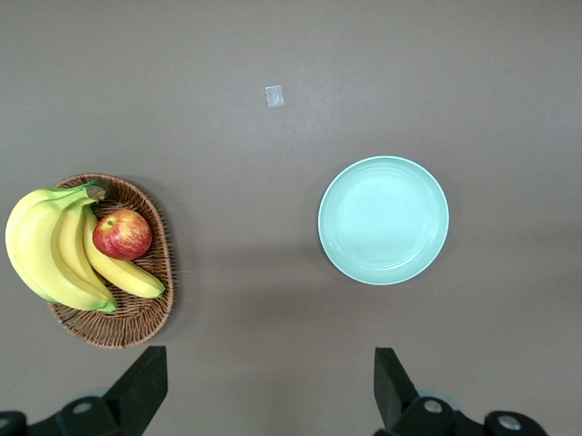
sensor-to-point (32, 41) distance	52.5 centimetres
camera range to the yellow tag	yellow tag not visible
small pale tag position in the image	(275, 95)
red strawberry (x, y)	red strawberry not visible
